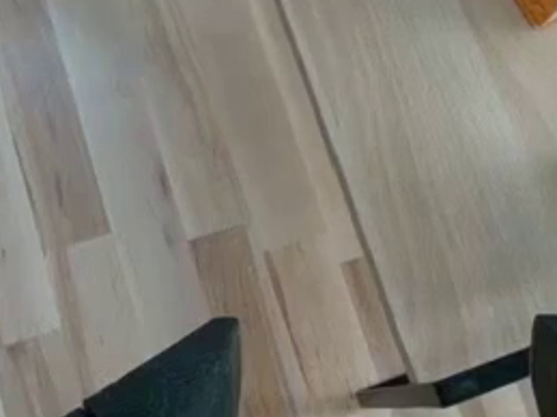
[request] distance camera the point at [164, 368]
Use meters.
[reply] Looks like 0.086 meters.
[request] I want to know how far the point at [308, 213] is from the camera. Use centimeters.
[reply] 47.2 centimeters or so.
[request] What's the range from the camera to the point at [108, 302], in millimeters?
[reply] 446 millimeters.
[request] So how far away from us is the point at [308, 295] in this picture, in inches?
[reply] Roughly 18.0 inches from the viewpoint.
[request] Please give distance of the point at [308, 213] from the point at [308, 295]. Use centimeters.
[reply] approx 5.5 centimeters
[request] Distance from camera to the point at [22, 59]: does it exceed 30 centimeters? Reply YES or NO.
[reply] YES
